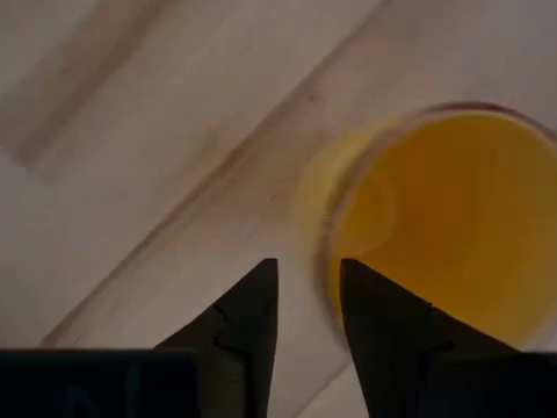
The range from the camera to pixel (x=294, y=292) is 21.1 cm.
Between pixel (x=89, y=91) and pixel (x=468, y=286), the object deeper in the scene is pixel (x=89, y=91).
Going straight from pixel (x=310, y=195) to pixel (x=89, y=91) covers 12.0 cm.
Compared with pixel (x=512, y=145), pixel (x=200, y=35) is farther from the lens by 5.6 cm.
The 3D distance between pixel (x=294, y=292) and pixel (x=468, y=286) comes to 9.3 cm.
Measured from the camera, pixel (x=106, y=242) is 18.9 cm away.
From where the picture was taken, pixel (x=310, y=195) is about 20.3 cm away.
